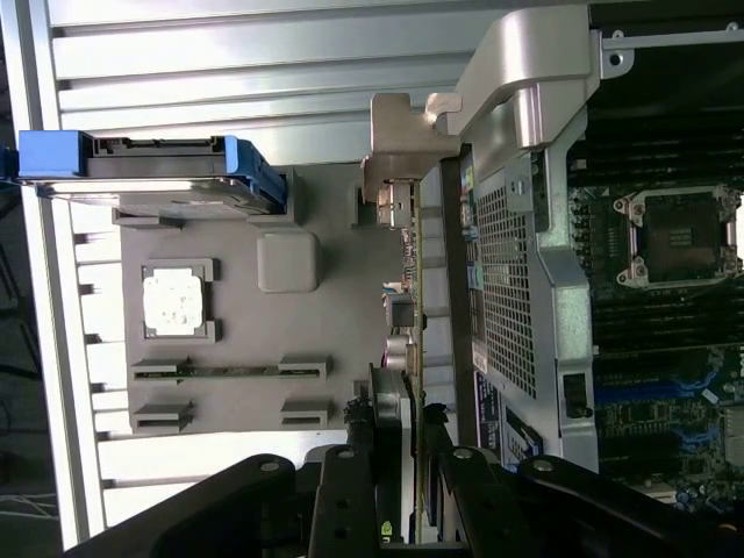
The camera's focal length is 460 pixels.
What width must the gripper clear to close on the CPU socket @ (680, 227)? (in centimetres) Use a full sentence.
The CPU socket @ (680, 227) measures 8.1cm across.
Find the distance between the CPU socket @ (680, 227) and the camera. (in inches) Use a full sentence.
From the viewpoint of this photo, the CPU socket @ (680, 227) is 13.7in away.
